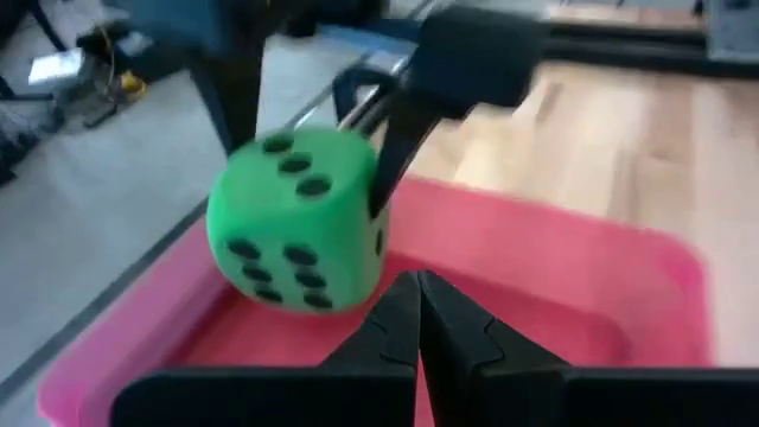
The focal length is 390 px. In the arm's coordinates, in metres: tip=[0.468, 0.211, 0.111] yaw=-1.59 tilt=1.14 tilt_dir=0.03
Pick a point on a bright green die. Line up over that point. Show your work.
Bright green die: at (297, 237)
Going straight down, the gripper lands at: (432, 425)
Error right in the image ≈ -0.050 m
Error up in the image ≈ 0.047 m
Image right, in the arm's axes = (cos(yaw), sin(yaw)) = (cos(-1.59), sin(-1.59)) = (-0.019, -1.000)
Image up, in the arm's axes = (-sin(yaw), cos(yaw)) = (1.000, -0.019)
Move = error right × image right + error up × image up = -0.050 × (-0.019, -1.000) + 0.047 × (1.000, -0.019) = (0.048, 0.049) m
New position = tip + move = (0.468, 0.211) + (0.048, 0.049) = (0.516, 0.260) m
Length of the move = √(0.048² + 0.049²) = 0.069 m
Lined up before the move (within 0.02 m)? 0.069 ≥ 0.02, so no
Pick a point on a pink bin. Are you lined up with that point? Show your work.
Pink bin: at (588, 282)
Going straight down, the gripper lands at: (432, 425)
Error right in the image ≈ 0.106 m
Error up in the image ≈ 0.076 m
Image right, in the arm's axes = (cos(yaw), sin(yaw)) = (cos(-1.59), sin(-1.59)) = (-0.019, -1.000)
Image up, in the arm's axes = (-sin(yaw), cos(yaw)) = (1.000, -0.019)
Move = error right × image right + error up × image up = 0.106 × (-0.019, -1.000) + 0.076 × (1.000, -0.019) = (0.074, -0.107) m
New position = tip + move = (0.468, 0.211) + (0.074, -0.107) = (0.542, 0.104) m
Length of the move = √(0.074² + (-0.107)²) = 0.130 m
Lined up (within 0.02 m)? 0.130 ≥ 0.02, so no
